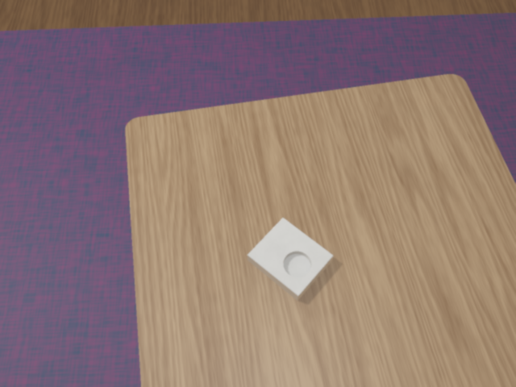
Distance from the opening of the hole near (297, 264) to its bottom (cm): 0.6 centimeters
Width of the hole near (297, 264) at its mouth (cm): 2.6 centimeters
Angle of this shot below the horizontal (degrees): 60°
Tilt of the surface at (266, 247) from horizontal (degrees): 0°
